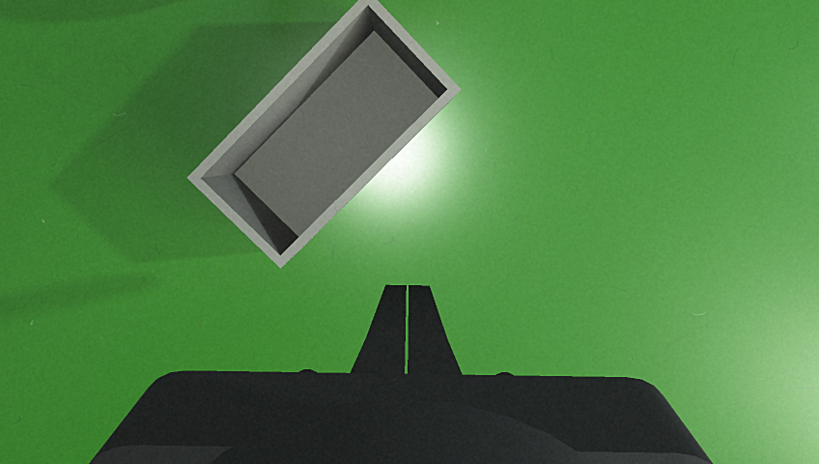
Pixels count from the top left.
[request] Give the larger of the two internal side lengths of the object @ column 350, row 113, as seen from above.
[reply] 3.1 in.
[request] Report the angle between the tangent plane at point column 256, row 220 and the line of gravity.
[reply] 0 degrees.
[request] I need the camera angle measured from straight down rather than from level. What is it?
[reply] 8 degrees.
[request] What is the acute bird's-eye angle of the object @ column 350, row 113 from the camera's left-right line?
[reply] 44 degrees.
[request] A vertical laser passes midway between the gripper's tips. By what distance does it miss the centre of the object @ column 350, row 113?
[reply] 2.2 in.
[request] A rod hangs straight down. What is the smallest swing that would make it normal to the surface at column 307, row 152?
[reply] 0 degrees.
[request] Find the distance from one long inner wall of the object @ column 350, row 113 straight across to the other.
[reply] 1.5 in.
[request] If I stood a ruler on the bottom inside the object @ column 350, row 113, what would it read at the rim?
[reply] 1.5 in.
